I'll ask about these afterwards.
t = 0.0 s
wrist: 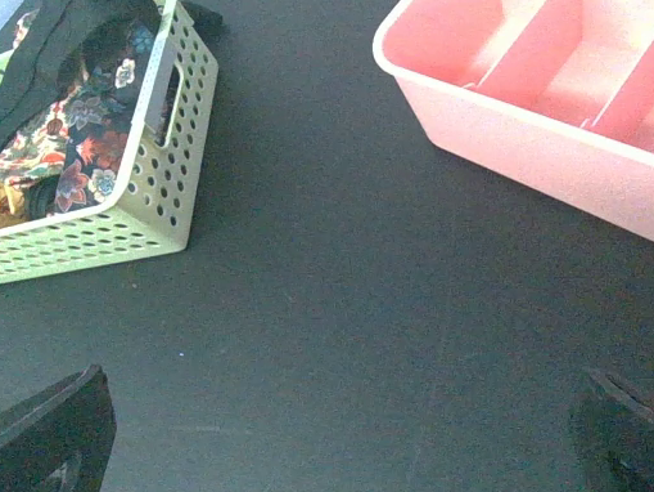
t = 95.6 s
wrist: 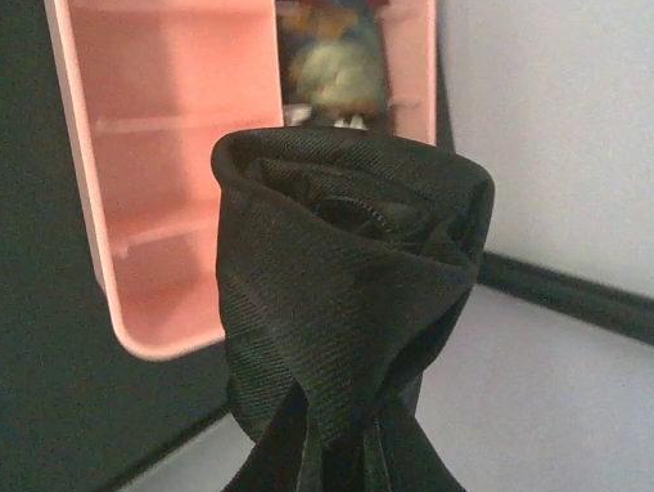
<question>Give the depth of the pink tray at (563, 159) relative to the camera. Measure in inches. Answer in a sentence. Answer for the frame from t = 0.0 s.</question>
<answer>From where the picture was taken, the pink tray at (563, 159) is about 9.1 inches away.</answer>
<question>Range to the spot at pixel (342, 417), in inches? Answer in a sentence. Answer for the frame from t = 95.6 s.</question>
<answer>From where the picture was taken, the spot at pixel (342, 417) is about 3.1 inches away.</answer>
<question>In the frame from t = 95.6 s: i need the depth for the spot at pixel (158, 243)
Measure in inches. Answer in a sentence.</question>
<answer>Measured from the camera, the spot at pixel (158, 243) is 13.4 inches away.</answer>
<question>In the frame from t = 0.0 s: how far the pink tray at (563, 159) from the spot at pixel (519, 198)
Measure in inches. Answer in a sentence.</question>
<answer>The pink tray at (563, 159) and the spot at pixel (519, 198) are 2.4 inches apart.</answer>
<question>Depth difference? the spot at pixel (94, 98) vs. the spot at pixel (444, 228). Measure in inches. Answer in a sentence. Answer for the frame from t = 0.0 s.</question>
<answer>How much farther the spot at pixel (94, 98) is than the spot at pixel (444, 228) from the camera: 2.8 inches.</answer>
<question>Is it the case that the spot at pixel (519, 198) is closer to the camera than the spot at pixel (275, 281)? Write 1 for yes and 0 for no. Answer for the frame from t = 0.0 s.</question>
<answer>1</answer>
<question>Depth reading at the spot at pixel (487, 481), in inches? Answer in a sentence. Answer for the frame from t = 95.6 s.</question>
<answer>The distance from the camera to the spot at pixel (487, 481) comes out to 14.5 inches.</answer>
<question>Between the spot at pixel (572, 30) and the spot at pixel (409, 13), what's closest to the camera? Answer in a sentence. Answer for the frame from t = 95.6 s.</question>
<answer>Comparing how far the spot at pixel (572, 30) and the spot at pixel (409, 13) are from the camera, the nearer is the spot at pixel (409, 13).</answer>
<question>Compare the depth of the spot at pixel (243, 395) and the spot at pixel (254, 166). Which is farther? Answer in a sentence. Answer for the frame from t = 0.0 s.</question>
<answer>Of the two, the spot at pixel (243, 395) and the spot at pixel (254, 166), the farther is the spot at pixel (254, 166).</answer>
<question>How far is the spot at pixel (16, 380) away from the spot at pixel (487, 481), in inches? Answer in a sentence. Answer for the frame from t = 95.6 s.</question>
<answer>The distance of the spot at pixel (16, 380) from the spot at pixel (487, 481) is about 12.8 inches.</answer>
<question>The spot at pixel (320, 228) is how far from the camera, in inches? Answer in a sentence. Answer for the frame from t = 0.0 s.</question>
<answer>From where the picture was taken, the spot at pixel (320, 228) is about 13.3 inches away.</answer>
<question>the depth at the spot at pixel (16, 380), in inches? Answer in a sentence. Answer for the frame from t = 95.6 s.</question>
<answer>The depth of the spot at pixel (16, 380) is 12.4 inches.</answer>
